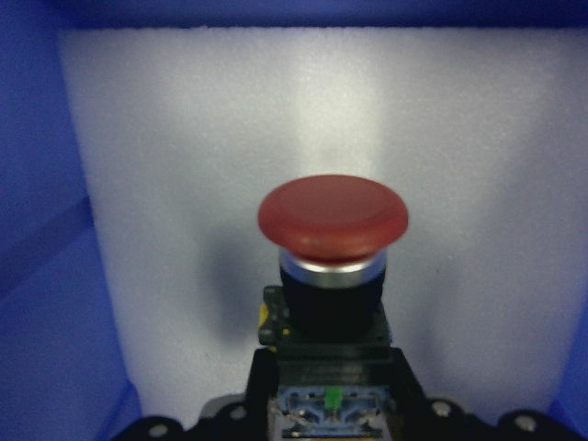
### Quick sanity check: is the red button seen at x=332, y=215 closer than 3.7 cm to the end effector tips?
Nope

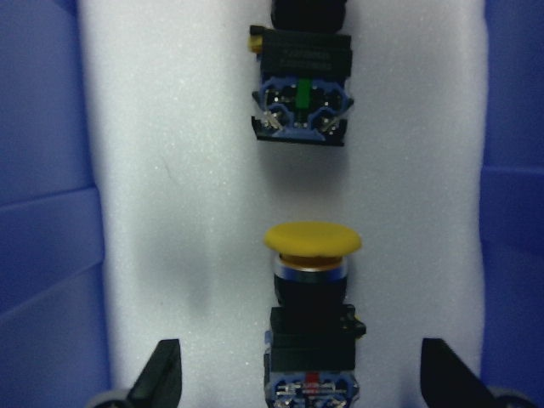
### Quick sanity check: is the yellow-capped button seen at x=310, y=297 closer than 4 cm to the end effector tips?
Yep

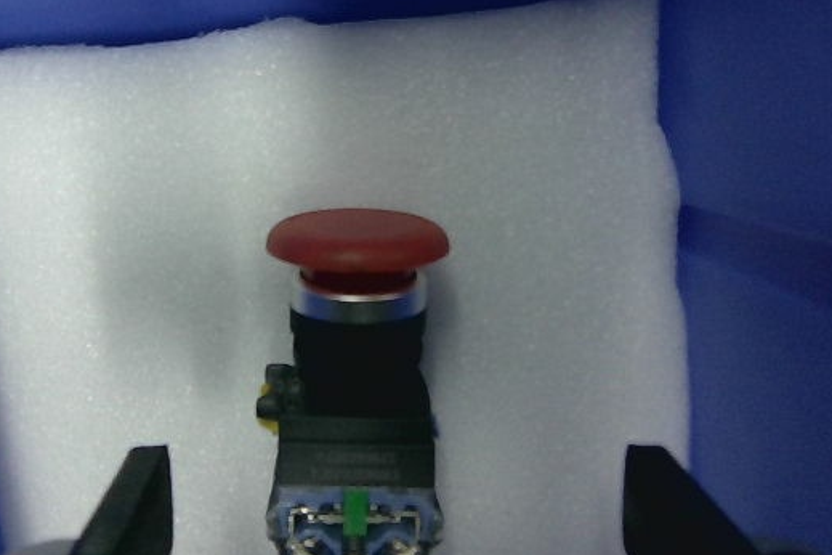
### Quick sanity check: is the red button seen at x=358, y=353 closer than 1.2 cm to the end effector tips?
Nope

